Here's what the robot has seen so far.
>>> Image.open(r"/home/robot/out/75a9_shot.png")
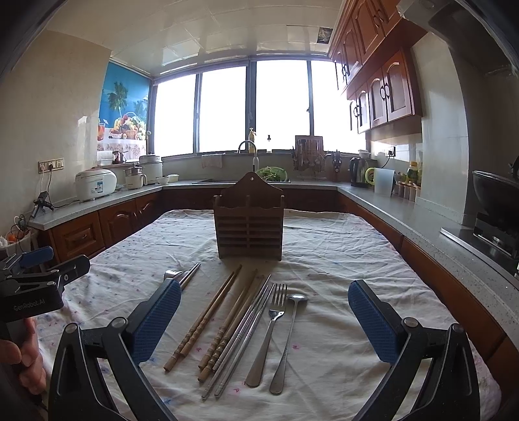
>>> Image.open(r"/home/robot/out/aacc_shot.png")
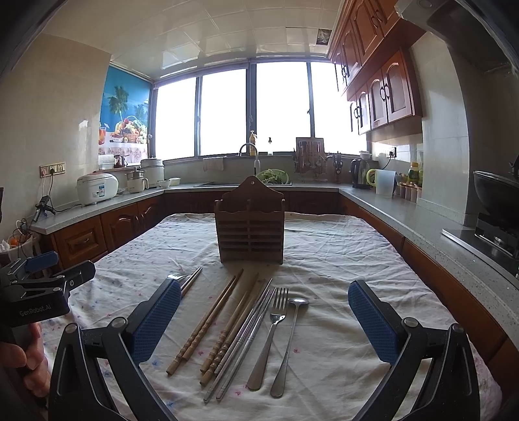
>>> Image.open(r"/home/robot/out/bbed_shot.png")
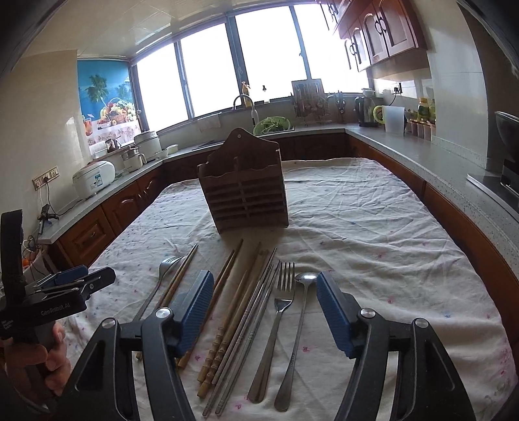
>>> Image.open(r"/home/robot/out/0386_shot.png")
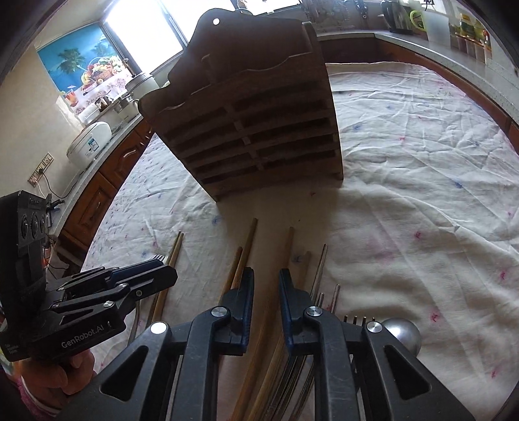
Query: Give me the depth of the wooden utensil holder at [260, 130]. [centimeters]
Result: 14.2
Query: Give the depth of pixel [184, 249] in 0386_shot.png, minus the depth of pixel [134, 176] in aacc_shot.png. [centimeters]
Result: -124.0
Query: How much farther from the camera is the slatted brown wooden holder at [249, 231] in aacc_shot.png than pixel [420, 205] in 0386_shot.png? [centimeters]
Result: 29.2
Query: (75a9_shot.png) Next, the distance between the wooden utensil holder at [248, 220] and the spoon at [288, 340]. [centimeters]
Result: 25.4
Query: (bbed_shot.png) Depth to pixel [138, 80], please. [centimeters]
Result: 164.8
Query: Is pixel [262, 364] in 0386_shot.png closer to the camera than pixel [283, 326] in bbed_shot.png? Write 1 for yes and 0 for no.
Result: 1
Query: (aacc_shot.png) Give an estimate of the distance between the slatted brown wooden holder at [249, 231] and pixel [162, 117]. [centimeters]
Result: 255.5
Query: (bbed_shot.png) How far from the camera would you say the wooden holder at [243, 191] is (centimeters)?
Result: 34.4
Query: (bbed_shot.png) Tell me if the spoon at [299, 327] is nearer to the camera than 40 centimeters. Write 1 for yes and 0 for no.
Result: 1
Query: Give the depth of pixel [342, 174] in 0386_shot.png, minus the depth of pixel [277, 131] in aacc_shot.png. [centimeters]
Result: -182.9
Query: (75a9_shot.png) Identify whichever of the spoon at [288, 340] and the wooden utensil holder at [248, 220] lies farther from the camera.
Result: wooden utensil holder
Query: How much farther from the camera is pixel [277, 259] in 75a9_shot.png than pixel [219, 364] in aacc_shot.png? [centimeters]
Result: 25.2
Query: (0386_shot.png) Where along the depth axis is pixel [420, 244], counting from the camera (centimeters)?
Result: 11.1
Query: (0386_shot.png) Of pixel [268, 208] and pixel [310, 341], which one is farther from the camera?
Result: pixel [268, 208]
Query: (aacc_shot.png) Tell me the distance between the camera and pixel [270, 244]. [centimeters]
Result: 42.3
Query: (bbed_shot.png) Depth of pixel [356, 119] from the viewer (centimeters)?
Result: 140.9
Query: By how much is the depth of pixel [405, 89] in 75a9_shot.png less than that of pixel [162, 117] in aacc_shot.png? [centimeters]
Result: 143.7
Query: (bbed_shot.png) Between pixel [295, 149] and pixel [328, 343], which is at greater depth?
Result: pixel [295, 149]
